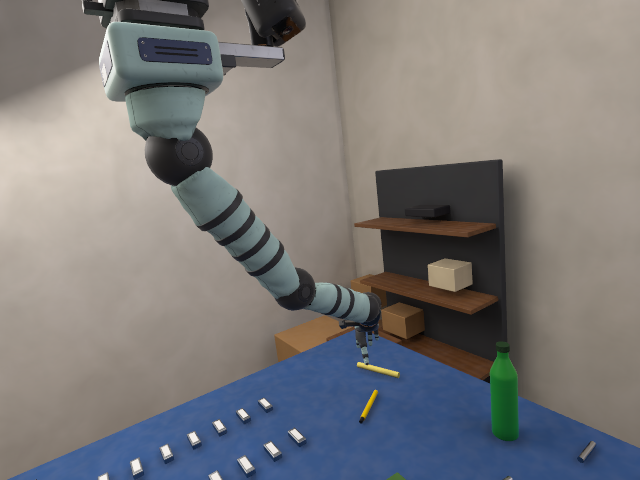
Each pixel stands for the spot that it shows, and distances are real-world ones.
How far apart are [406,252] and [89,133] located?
2.03 metres

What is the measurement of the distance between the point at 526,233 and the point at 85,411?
8.822 ft

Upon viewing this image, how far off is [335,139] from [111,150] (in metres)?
1.62

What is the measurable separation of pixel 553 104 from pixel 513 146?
0.26 metres

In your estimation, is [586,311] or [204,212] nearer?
[204,212]

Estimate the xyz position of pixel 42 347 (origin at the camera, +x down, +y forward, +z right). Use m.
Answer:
(0.588, 2.048, -1.518)

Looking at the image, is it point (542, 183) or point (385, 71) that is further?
point (385, 71)

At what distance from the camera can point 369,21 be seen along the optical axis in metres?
2.58

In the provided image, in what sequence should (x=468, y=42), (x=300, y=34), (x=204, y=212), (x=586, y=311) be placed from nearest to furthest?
(x=204, y=212) < (x=586, y=311) < (x=468, y=42) < (x=300, y=34)

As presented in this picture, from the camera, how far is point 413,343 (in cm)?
244.5

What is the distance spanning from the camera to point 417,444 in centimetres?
108.2

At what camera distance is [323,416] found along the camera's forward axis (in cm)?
125.3

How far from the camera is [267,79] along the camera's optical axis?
2652mm

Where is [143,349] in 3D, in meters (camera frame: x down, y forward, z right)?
(0.686, 2.343, -1.105)

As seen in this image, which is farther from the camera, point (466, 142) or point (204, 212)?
point (466, 142)

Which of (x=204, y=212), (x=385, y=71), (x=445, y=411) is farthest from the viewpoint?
(x=385, y=71)

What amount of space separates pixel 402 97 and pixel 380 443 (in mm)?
2105

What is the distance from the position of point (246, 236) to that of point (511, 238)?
5.886 ft

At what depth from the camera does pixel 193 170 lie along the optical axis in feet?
2.14

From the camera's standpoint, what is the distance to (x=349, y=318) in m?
0.96

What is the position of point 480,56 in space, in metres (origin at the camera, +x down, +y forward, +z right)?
(-0.981, 2.001, 0.858)

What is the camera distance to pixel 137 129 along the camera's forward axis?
631mm

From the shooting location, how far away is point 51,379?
2.08 metres
